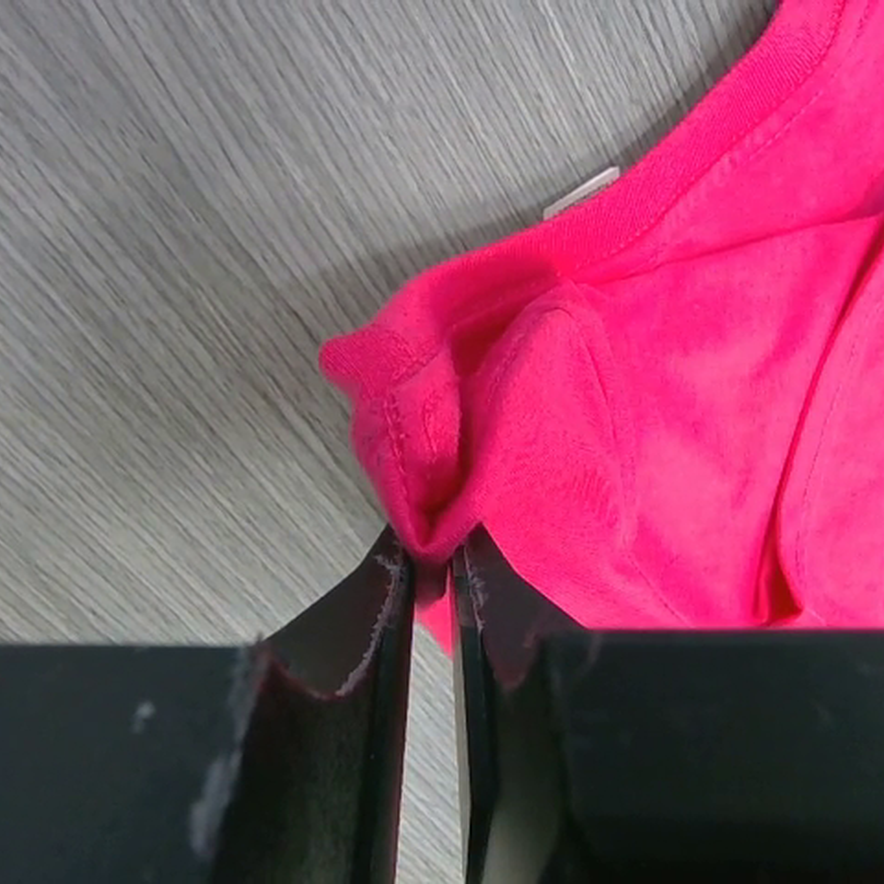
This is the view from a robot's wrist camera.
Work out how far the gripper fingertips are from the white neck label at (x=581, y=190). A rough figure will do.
Roughly 11 centimeters
